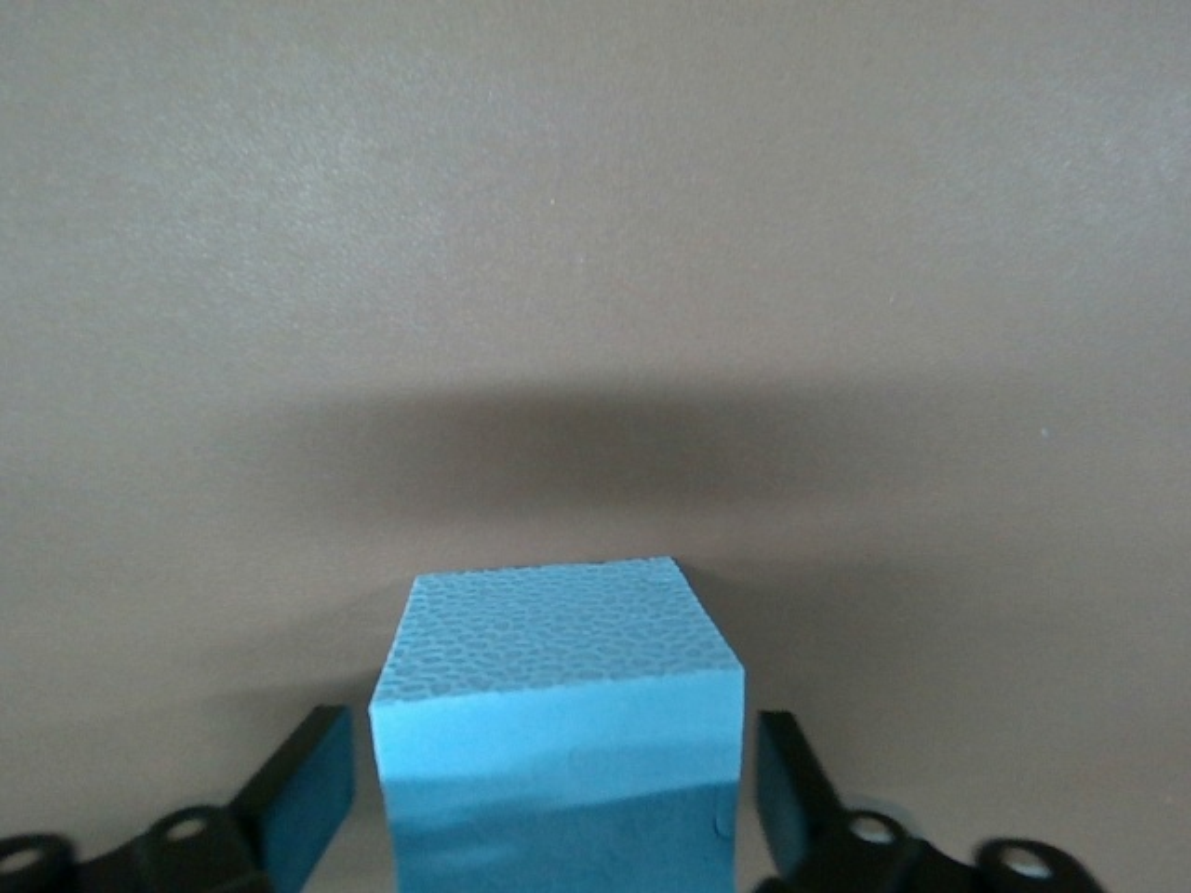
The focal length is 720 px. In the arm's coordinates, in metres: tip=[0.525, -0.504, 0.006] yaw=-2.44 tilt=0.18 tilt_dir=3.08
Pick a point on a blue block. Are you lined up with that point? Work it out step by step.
Blue block: pixel (557, 743)
Going straight down, the gripper lands at: (556, 727)
Gap right in the picture: about -0.003 m
Gap up in the picture: about 0.025 m, after correcting for the viewing angle (in raw pixels, the point is below the landing spot)
Picture right, in the arm's axes = (cos(yaw), sin(yaw)) = (cos(-2.44), sin(-2.44)) = (-0.764, -0.645)
Picture up, in the arm's axes = (-sin(yaw), cos(yaw)) = (0.645, -0.764)
Move = gap right * picture right + gap up * picture up = -0.003 * (-0.764, -0.645) + 0.025 * (0.645, -0.764) = (0.018, -0.017) m
Goal = tip + move = (0.525, -0.504) + (0.018, -0.017) = (0.543, -0.521) m
Length of the move = sqrt(0.018^2 + (-0.017)^2) = 0.025 m
Lined up (within 0.02 m)? 0.025 >= 0.02, so no
